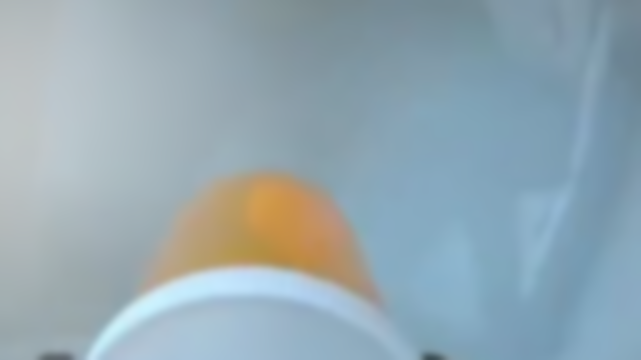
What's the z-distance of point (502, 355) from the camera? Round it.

I'd estimate 26 centimetres.

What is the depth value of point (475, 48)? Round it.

The camera is 25 centimetres from point (475, 48).

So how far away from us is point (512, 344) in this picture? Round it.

Depth: 26 centimetres.

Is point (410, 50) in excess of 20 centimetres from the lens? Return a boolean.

true

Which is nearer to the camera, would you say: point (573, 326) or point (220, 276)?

Point (220, 276) is nearer.

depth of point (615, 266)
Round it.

Its depth is about 26 centimetres.

